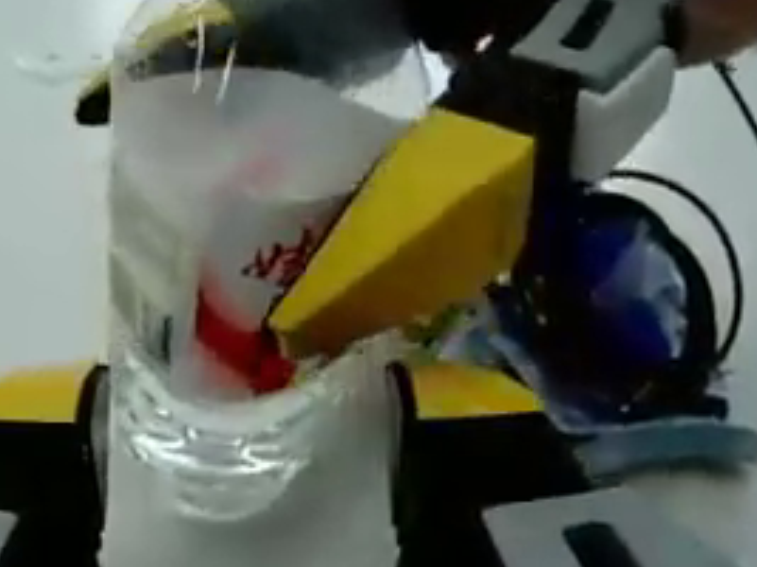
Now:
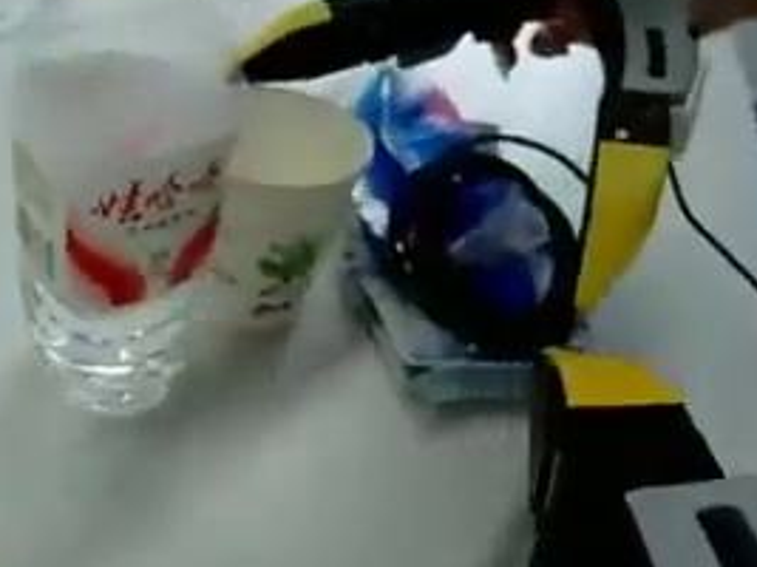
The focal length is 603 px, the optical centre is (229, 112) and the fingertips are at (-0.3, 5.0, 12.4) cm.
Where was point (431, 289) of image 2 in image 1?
[570, 345]
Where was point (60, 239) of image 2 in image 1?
[181, 306]
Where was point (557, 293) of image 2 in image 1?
[693, 345]
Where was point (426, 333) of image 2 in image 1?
[568, 396]
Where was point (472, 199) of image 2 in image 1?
[598, 243]
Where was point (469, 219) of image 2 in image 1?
[602, 265]
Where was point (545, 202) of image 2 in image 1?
[674, 243]
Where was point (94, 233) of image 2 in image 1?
[237, 298]
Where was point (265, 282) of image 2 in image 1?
[402, 347]
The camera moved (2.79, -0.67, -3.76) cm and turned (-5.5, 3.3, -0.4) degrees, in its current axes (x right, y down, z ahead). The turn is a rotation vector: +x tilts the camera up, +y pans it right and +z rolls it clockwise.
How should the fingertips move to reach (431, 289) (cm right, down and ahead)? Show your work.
In image 1: (570, 345)
Lens distortion: too large to triangulate
Depth ~ 23.5 cm
Right of the camera ~ 8.5 cm
Down from the camera ~ 7.4 cm
From the fingertips = (right, down, depth) - fingertips = (8.5, 7.4, 23.5) - (-0.3, 5.0, 12.4) = (8.8, 2.4, 11.1) cm
Between the fingers? no
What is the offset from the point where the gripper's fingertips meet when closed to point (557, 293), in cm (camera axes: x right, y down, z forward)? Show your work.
In image 1: (693, 345)
Lens distortion: too large to triangulate
Depth ~ 23.1 cm
Right of the camera ~ 14.6 cm
Down from the camera ~ 8.0 cm
From the fingertips = (right, down, depth) - fingertips = (14.6, 8.0, 23.1) - (-0.3, 5.0, 12.4) = (14.9, 3.0, 10.7) cm
Between the fingers? no
